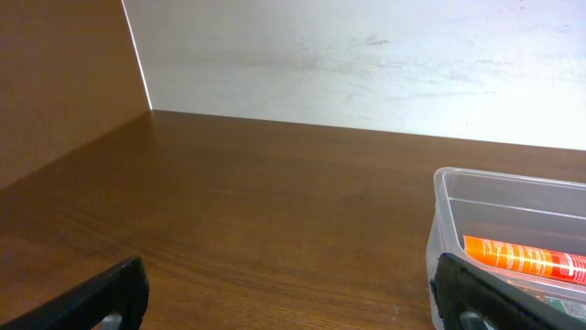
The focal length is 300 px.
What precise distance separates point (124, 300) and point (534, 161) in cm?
61.8

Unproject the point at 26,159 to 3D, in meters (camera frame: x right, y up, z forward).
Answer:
(-0.444, 0.012, 0.487)

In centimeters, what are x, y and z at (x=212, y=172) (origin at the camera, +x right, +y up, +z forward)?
(-13.1, -1.1, 48.0)

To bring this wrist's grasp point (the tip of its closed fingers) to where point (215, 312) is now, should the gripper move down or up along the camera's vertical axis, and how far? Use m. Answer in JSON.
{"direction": "down", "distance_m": 0.099}

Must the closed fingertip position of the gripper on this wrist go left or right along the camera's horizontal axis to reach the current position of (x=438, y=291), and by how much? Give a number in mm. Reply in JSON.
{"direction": "right", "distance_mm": 47}

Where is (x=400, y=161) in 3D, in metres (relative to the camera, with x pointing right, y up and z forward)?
(0.180, 0.008, 0.505)

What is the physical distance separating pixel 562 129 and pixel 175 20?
78.0cm

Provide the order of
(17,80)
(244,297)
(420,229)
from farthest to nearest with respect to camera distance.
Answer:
(17,80) > (420,229) > (244,297)

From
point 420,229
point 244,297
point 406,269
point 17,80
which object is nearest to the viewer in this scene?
point 244,297

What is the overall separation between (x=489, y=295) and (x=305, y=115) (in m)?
0.595

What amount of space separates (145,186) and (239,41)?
349mm

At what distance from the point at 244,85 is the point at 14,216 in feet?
1.461

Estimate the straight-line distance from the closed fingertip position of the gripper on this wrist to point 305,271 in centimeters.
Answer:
22.7

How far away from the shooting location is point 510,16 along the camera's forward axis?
0.473 m

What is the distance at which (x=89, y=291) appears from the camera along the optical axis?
0.231ft

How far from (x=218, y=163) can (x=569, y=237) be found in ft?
1.508

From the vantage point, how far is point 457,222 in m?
0.308

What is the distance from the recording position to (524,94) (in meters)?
0.519

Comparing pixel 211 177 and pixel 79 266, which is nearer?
pixel 79 266

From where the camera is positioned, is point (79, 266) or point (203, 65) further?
point (203, 65)

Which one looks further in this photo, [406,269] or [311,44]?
[311,44]

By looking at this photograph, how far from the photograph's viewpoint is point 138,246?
0.343m

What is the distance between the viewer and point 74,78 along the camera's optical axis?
0.554m

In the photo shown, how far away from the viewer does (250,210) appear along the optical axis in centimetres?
39.7

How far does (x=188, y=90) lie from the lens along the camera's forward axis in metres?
0.698

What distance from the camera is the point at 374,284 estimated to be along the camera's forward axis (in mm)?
294

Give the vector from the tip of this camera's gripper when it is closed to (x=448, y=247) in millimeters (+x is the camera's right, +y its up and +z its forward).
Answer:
(110, -24, 114)
